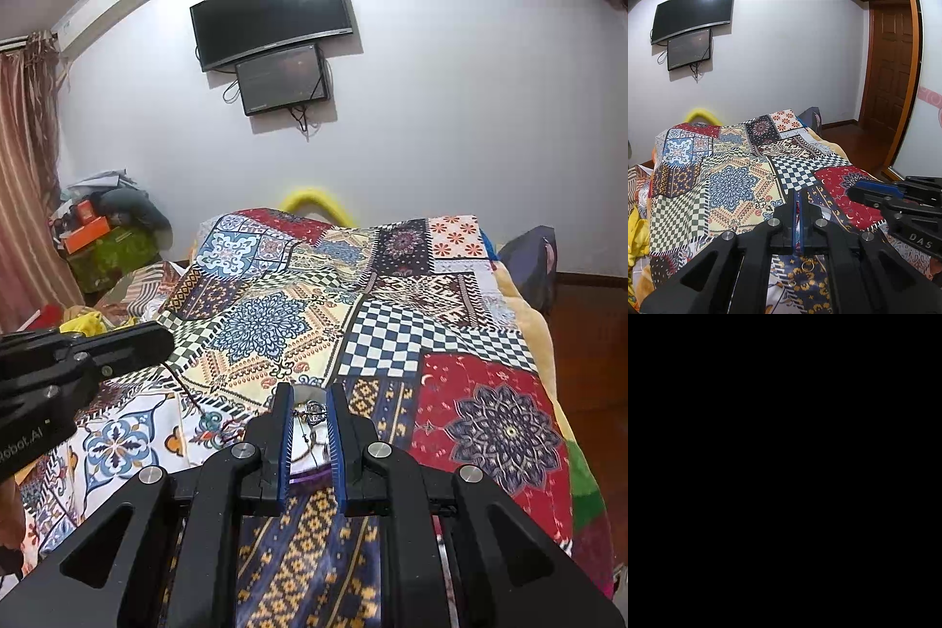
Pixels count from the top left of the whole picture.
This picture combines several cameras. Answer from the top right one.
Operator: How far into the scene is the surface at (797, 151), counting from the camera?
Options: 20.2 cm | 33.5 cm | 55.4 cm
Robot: 55.4 cm
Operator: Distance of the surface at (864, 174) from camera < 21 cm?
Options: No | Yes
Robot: No
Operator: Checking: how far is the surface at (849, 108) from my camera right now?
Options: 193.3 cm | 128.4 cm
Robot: 193.3 cm
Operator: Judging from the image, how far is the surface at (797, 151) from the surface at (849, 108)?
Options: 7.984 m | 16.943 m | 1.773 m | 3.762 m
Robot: 1.773 m
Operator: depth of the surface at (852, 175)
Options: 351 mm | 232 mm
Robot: 351 mm
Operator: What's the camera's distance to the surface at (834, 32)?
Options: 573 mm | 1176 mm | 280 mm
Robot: 1176 mm
